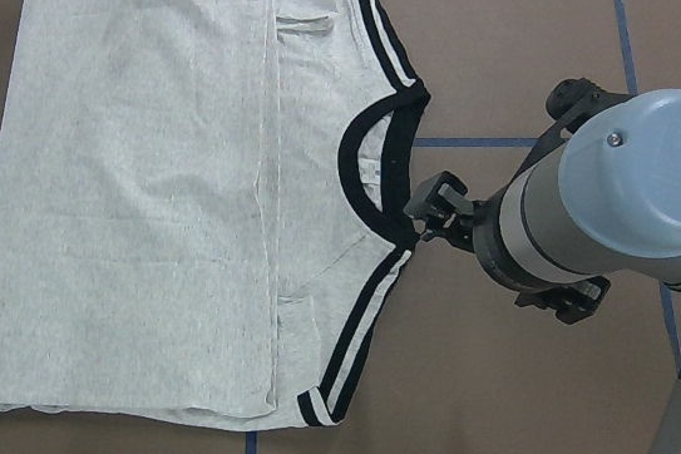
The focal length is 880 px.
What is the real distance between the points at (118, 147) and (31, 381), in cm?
25.0
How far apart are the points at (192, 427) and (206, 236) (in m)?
0.184
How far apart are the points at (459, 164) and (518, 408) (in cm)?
25.0
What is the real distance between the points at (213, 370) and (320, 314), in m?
0.113
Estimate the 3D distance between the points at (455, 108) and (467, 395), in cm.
30.1
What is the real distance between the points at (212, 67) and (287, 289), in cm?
25.9
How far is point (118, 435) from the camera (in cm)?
79.3
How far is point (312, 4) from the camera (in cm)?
94.8
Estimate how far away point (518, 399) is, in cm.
81.0
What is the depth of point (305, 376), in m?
0.792
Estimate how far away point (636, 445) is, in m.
0.793
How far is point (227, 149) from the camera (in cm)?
88.6
